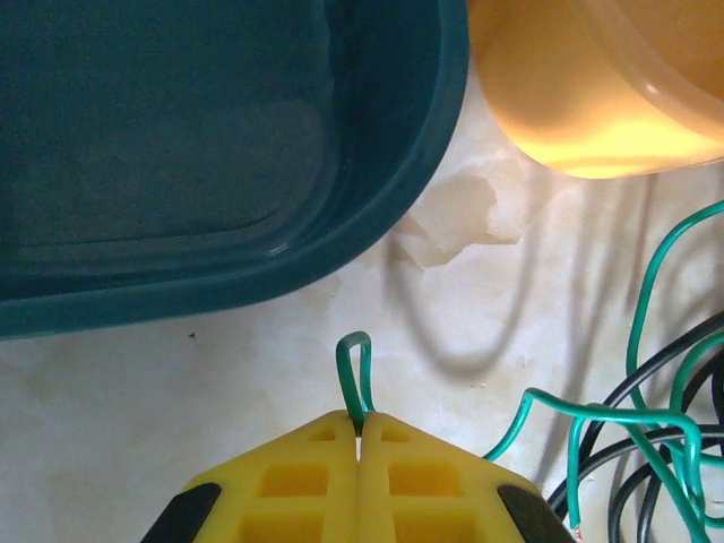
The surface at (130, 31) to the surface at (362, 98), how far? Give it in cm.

7.3 cm

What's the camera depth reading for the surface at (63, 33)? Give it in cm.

12.8 cm

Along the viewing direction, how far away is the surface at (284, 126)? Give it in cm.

13.6 cm

